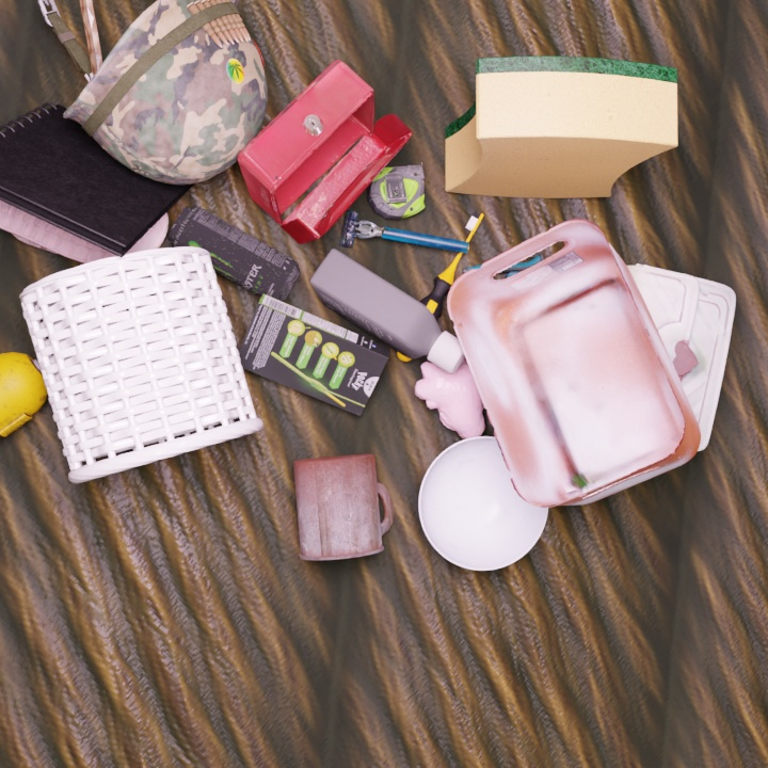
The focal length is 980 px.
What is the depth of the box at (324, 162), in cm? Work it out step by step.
Edges: (256, 204), (372, 88)
True size ≈ 17.4 cm
Size in the image = √((372 − 256)² + (204 − 88)²) = 164 px
Distance from the camera = focal length × true size / size in the image = 980 × 17.4 / 164 = 104.0 cm
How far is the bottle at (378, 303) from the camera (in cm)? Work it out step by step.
Edges: (317, 269), (462, 362)
True size ≈ 18.5 cm
Size in the image = √((462 − 317)² + (362 − 269)²) = 172 px
Distance from the camera = focal length × true size / size in the image = 980 × 18.5 / 172 = 105.4 cm
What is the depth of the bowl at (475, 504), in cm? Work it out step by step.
Edges: (437, 456), (517, 561)
True size ≈ 14.7 cm
Size in the image = √((517 − 437)² + (561 − 456)²) = 132 px
Distance from the camera = focal length × true size / size in the image = 980 × 14.7 / 132 = 109.1 cm
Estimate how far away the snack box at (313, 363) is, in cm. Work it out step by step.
Edges: (248, 329), (377, 382)
True size ≈ 15.1 cm
Size in the image = √((377 − 248)² + (382 − 329)²) = 139 px
Distance from the camera = focal length × true size / size in the image = 980 × 15.1 / 139 = 106.5 cm
